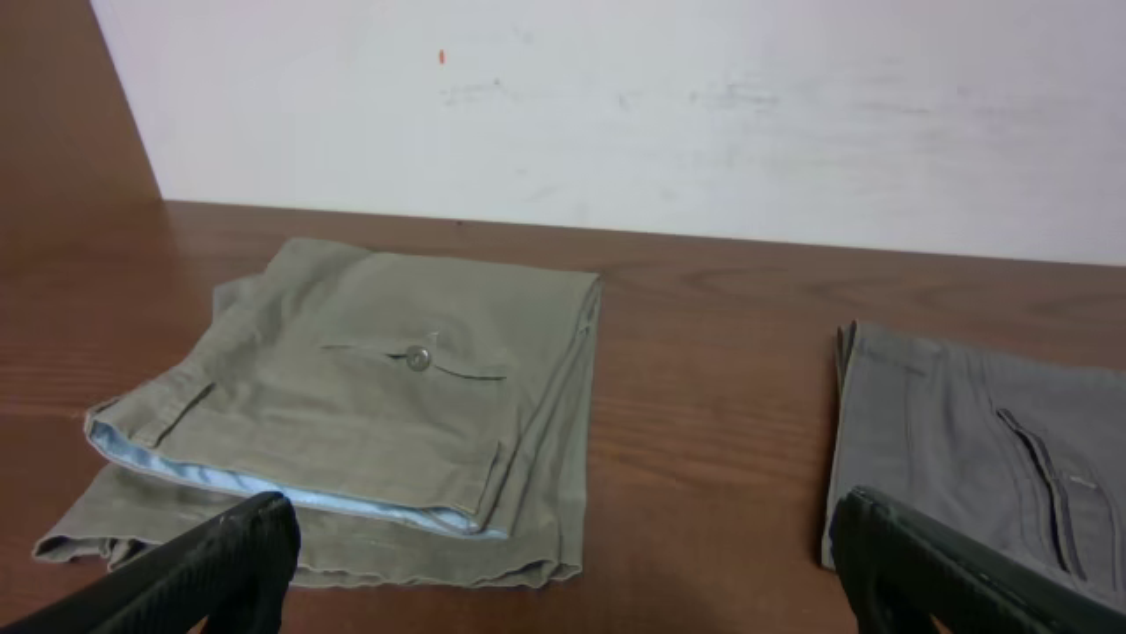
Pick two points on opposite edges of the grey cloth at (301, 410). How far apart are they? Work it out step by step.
True size: about 25.2 cm
Edges: (126, 394), (585, 437)
Size in the image = sqrt((585 - 126)^2 + (437 - 394)^2) = 461 px
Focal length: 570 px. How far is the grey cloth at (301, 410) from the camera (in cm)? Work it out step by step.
Distance = focal length * true size / size in the image = 570 * 25.2 / 461 = 31.2 cm
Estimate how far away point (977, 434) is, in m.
0.332
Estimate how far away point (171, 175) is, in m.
0.628
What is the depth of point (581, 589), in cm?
26.3
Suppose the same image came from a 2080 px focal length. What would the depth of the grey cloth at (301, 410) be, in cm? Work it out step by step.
Distance = focal length * true size / size in the image = 2080 * 25.2 / 461 = 113.7 cm
